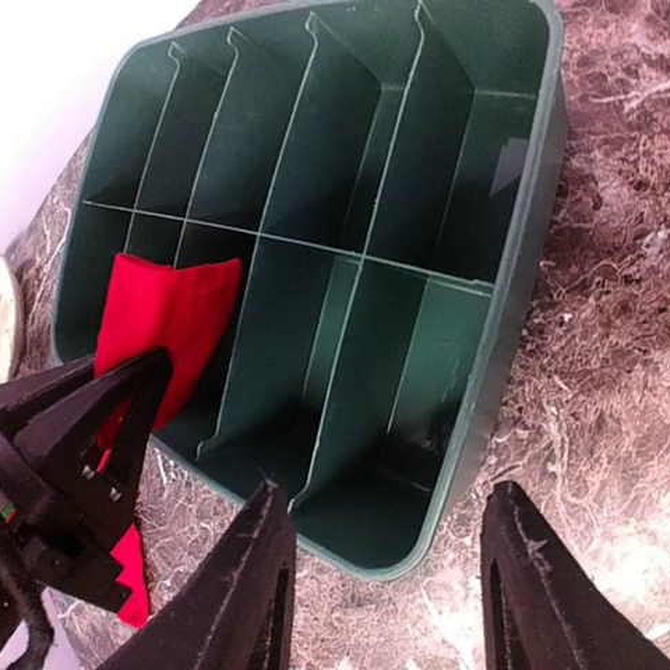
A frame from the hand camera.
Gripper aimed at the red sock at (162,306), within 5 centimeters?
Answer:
Nope
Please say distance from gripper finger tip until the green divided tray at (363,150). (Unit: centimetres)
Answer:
Approximately 22.3 centimeters
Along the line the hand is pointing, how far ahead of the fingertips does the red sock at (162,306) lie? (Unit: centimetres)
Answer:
Approximately 9.8 centimeters
